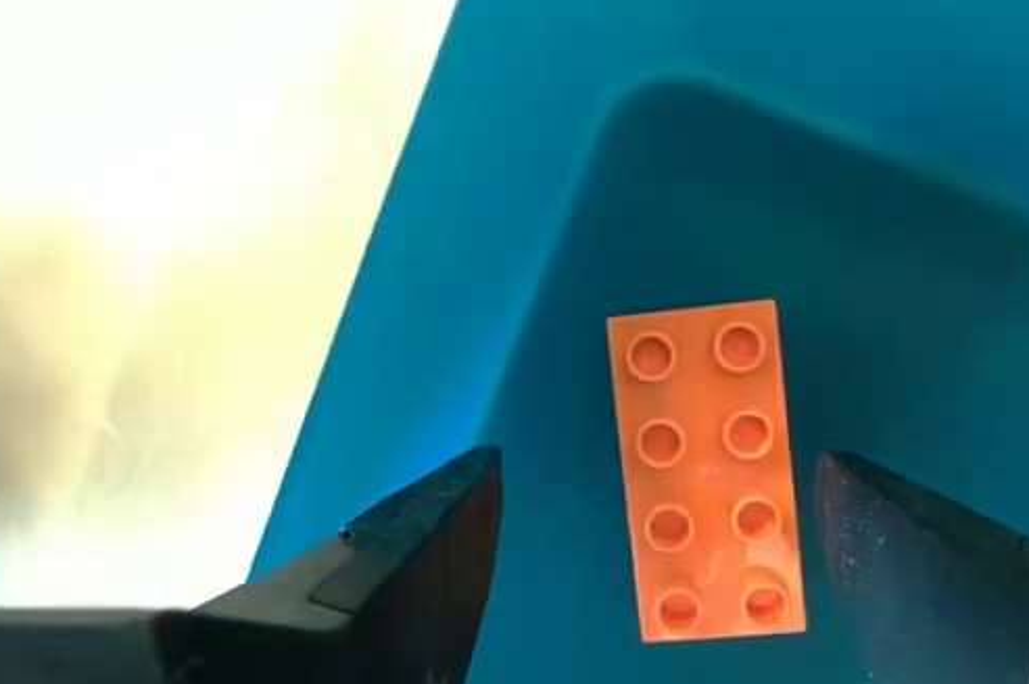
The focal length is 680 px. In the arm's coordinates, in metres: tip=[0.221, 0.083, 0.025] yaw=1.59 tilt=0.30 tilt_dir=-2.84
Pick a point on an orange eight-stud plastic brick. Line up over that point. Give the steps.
Orange eight-stud plastic brick: pixel (708, 468)
Spot straight below the gripper: (672, 472)
Error right in the image ≈ 0.007 m
Error up in the image ≈ 0.001 m
Image right, in the arm's axes = (cos(yaw), sin(yaw)) = (cos(1.59), sin(1.59)) = (-0.019, 1.000)
Image up, in the arm's axes = (-sin(yaw), cos(yaw)) = (-1.000, -0.019)
Move = error right × image right + error up × image up = 0.007 × (-0.019, 1.000) + 0.001 × (-1.000, -0.019) = (-0.001, 0.007) m
New position = tip + move = (0.221, 0.083) + (-0.001, 0.007) = (0.220, 0.090) m
Distance to move = √((-0.001)² + 0.007²) = 0.007 m
Lined up already (within 0.02 m)? 0.007 < 0.02, so yes
